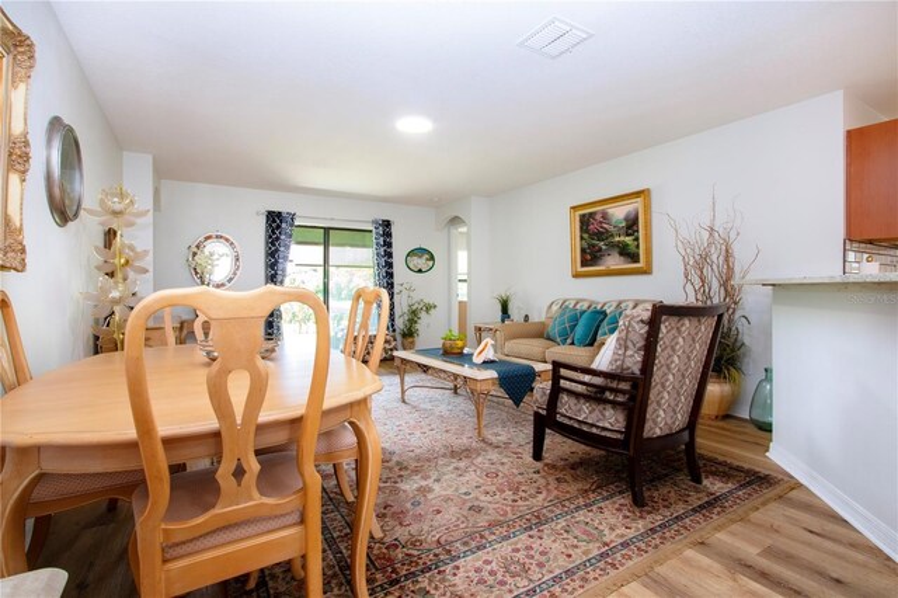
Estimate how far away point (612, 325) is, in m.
3.951
